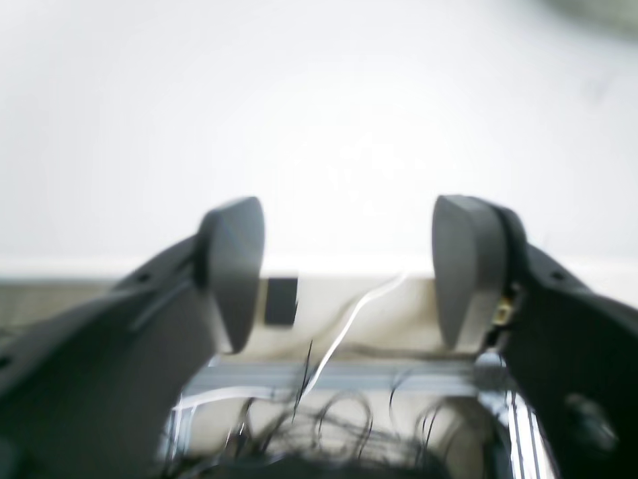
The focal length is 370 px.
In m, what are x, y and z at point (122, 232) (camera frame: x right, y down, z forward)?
(-0.119, -0.004, 0.237)

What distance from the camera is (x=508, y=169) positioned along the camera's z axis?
0.658ft

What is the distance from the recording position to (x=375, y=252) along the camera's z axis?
203 mm

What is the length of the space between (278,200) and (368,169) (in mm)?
56

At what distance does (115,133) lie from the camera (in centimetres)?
26.6

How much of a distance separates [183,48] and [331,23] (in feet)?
0.357

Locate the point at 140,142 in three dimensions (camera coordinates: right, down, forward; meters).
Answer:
(-0.118, -0.064, 0.258)

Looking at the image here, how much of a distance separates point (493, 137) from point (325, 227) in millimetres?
113

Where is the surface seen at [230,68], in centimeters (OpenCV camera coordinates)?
(-5.9, -11.7, 26.0)

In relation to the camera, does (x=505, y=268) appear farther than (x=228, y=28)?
No

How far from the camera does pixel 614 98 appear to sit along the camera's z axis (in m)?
0.199

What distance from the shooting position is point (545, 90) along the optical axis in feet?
0.680

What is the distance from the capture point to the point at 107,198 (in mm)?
249

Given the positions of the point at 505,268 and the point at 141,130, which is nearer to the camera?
the point at 505,268

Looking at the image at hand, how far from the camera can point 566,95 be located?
204 millimetres

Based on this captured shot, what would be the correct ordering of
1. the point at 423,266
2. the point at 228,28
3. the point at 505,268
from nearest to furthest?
the point at 505,268, the point at 423,266, the point at 228,28

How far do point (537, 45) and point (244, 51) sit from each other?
194 millimetres

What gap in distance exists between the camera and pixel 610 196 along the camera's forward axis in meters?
0.182

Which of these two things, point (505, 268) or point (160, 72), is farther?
point (160, 72)

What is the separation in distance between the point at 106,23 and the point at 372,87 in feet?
0.746

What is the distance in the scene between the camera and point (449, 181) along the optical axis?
0.207 metres

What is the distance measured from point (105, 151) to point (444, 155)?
0.224 metres

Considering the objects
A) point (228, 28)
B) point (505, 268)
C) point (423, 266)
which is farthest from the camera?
point (228, 28)
